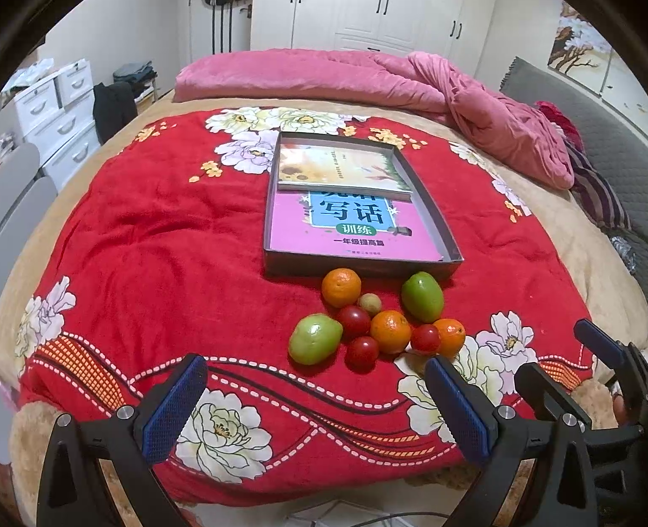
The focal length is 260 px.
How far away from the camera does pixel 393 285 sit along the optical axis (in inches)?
11.16

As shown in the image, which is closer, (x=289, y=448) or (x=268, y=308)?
(x=289, y=448)

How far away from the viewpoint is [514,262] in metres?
0.341

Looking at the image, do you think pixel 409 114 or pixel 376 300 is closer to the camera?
pixel 376 300

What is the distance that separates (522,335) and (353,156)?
39.3 cm

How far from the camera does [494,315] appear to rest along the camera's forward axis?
262mm

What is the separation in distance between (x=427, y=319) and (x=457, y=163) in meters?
0.422

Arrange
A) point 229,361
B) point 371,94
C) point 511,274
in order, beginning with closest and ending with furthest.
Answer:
point 229,361
point 511,274
point 371,94

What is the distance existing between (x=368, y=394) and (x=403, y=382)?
3.6 centimetres

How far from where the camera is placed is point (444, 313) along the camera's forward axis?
265 millimetres

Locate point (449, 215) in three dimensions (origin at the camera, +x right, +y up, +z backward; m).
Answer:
(0.200, 0.078, -0.375)

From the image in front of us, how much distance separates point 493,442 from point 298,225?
29.4cm

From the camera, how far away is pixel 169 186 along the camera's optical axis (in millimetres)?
326

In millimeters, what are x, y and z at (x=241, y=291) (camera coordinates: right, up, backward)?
(-81, -26, -244)

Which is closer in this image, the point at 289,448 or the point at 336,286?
the point at 289,448

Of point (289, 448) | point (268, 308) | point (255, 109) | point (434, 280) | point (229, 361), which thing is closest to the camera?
point (289, 448)

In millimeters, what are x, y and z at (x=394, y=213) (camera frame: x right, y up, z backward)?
(102, 74, -363)

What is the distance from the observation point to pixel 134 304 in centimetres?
21.3

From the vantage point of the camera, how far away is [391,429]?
19.1cm

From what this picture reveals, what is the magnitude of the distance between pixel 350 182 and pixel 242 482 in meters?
0.394

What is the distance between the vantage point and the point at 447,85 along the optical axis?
0.690m

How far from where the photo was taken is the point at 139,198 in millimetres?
304

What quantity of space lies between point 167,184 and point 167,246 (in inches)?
5.18
